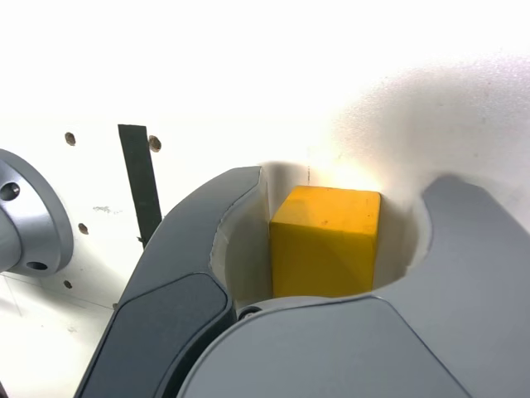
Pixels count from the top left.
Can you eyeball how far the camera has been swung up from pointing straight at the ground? ~31°
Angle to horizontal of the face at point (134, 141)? ~0°
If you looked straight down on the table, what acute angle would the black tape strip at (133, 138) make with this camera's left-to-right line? ~87°
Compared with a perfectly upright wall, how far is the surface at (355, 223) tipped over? ~1°
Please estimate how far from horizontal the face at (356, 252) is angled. ~7°
